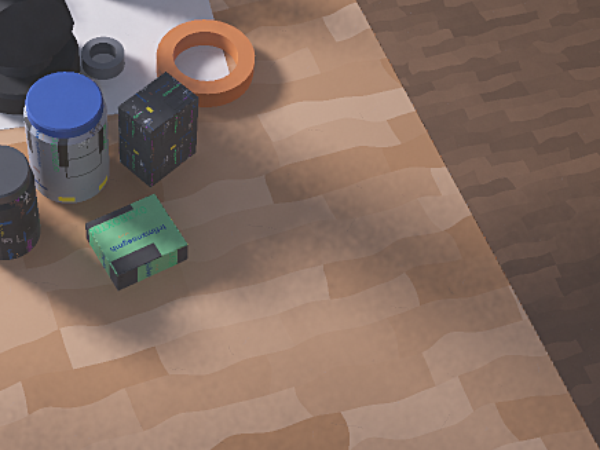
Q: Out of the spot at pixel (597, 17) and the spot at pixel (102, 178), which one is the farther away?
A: spot at pixel (597, 17)
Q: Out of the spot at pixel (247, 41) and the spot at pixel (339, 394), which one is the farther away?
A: spot at pixel (247, 41)
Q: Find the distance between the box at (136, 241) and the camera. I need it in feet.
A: 4.3
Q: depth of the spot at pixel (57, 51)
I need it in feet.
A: 4.5
